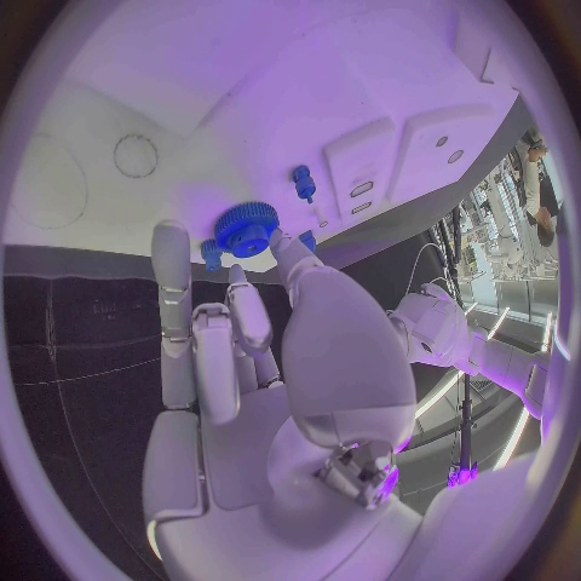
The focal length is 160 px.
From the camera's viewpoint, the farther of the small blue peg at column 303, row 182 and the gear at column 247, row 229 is the gear.
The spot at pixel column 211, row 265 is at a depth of 5.8 inches.
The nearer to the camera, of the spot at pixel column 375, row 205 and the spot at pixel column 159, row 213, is the spot at pixel column 159, row 213.
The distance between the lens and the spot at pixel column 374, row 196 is 5.9 inches.
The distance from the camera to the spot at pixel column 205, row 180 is 3.3 inches.
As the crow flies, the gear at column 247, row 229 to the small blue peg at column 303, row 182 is 2.1 inches.
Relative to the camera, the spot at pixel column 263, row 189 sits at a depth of 4.4 inches.
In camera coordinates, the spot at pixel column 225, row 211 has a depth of 4.6 inches.
